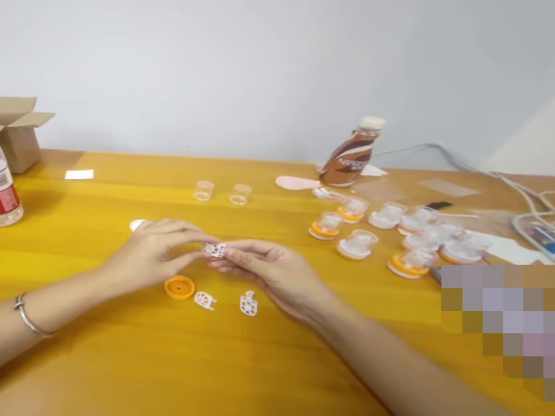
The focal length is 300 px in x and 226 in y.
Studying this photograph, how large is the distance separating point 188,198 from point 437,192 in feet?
1.507

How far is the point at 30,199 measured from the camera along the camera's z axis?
1.337 ft

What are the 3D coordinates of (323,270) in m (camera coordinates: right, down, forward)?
(0.048, 0.103, 0.470)

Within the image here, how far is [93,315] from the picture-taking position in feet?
0.964

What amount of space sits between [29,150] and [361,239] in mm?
588

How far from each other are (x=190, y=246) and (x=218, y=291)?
0.276 ft

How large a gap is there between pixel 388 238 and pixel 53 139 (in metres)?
1.367

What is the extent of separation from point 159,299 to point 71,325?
0.330 ft

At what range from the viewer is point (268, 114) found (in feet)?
4.305

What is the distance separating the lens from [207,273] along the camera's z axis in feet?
1.296

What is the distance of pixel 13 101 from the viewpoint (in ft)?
1.434

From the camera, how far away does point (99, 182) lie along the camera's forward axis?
49.9 centimetres

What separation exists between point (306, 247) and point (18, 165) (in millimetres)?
527

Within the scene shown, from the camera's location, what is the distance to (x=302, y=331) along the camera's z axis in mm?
374

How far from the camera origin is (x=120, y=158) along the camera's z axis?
60.0 centimetres

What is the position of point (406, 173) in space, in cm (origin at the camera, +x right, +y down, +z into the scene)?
(23.6, -9.9, 80.1)

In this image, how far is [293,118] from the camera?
135.7 centimetres

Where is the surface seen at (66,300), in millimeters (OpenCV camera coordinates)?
(-173, 114, 233)
